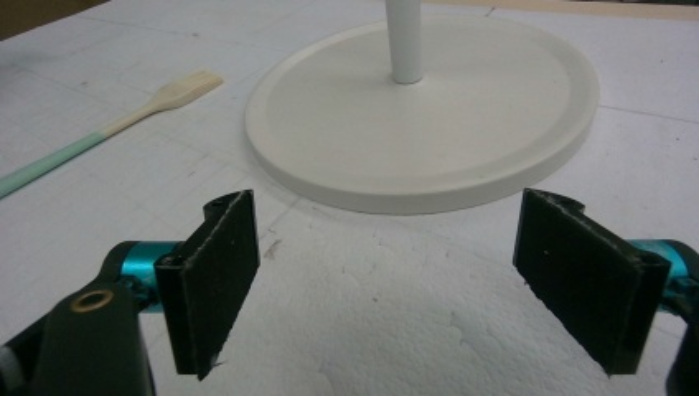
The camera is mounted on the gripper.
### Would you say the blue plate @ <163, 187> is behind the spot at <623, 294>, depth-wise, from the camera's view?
I can't spot any blue plate.

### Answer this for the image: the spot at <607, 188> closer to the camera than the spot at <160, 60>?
Yes

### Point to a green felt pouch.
I can't spot any green felt pouch.

